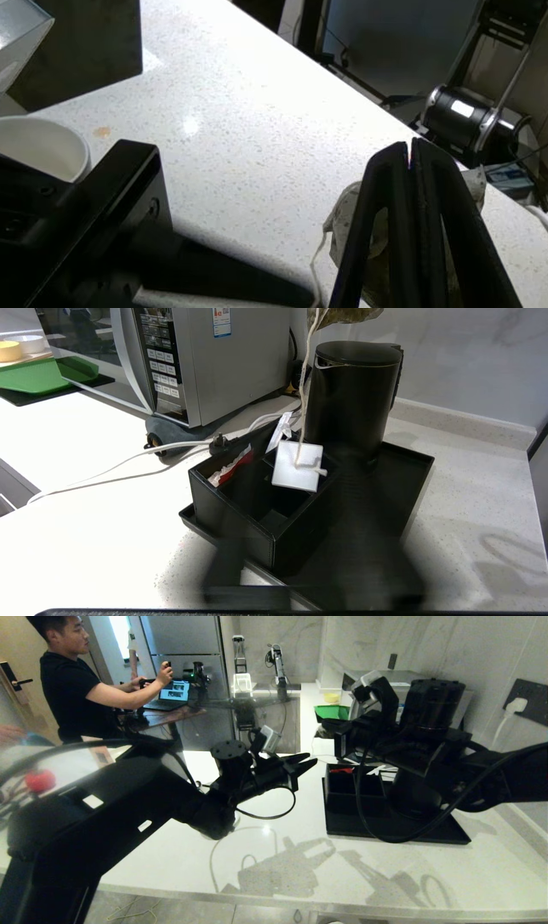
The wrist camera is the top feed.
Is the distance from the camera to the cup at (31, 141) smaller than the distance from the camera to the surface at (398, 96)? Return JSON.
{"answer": true}
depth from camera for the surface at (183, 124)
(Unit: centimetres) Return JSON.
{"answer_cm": 59.6}
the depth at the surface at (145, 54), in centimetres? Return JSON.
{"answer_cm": 68.9}
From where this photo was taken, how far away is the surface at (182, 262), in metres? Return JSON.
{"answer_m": 0.206}
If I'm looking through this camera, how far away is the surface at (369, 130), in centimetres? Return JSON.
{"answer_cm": 62.1}
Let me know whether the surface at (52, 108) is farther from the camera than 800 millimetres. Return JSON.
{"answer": false}
